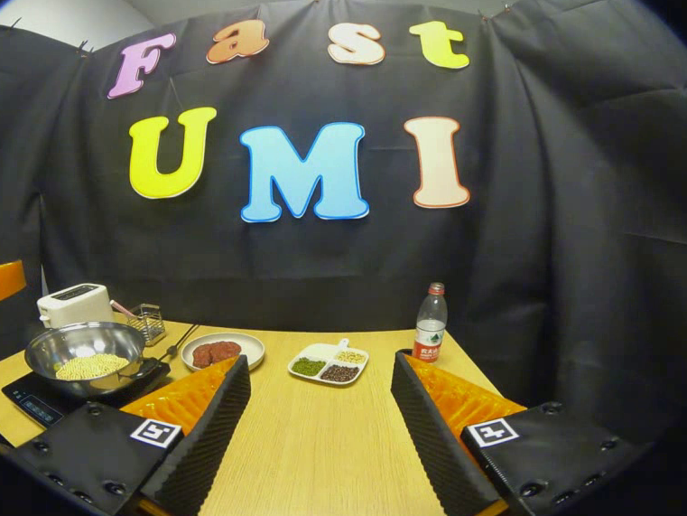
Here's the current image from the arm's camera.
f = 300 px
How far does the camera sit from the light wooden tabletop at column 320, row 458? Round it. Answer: The camera is separated from the light wooden tabletop at column 320, row 458 by 34 cm.
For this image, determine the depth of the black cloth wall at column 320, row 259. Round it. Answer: The black cloth wall at column 320, row 259 appears at a camera distance of 80 cm.
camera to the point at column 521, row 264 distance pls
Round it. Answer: From the viewpoint of this photo, the point at column 521, row 264 is 77 cm away.
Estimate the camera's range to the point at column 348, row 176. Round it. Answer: In camera coordinates, the point at column 348, row 176 has a depth of 77 cm.
